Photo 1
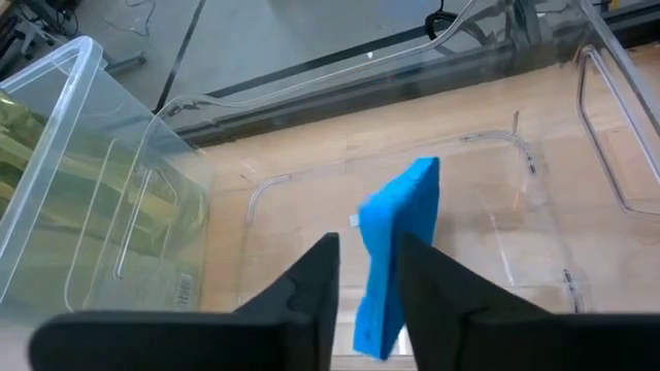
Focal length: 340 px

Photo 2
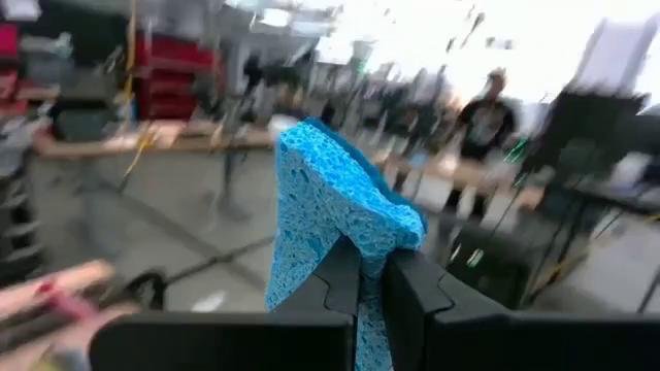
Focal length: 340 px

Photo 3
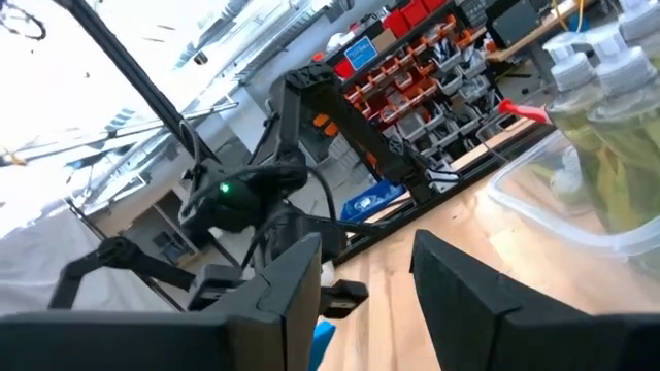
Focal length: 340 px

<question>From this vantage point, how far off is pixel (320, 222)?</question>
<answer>approximately 31.5 cm</answer>
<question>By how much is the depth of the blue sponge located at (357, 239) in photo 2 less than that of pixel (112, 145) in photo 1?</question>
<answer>13.0 cm</answer>
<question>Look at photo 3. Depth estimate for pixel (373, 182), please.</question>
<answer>approximately 303.9 cm</answer>
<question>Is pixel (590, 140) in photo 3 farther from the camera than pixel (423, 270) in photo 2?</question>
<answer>yep</answer>
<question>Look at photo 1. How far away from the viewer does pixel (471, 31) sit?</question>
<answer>approximately 25.5 cm</answer>
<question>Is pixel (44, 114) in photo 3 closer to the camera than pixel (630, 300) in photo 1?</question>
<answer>nope</answer>
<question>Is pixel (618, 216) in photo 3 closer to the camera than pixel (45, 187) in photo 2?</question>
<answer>yep</answer>
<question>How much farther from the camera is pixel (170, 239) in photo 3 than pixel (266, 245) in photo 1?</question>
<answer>516.7 cm</answer>
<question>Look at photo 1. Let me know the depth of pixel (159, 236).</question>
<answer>approximately 24.7 cm</answer>
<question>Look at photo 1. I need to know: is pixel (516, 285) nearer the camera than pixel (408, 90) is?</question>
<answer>yep</answer>
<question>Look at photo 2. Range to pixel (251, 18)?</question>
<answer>approximately 437.2 cm</answer>
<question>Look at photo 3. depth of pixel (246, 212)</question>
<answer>approximately 35.2 cm</answer>
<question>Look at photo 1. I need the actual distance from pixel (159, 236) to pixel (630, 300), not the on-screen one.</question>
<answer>approximately 29.3 cm</answer>
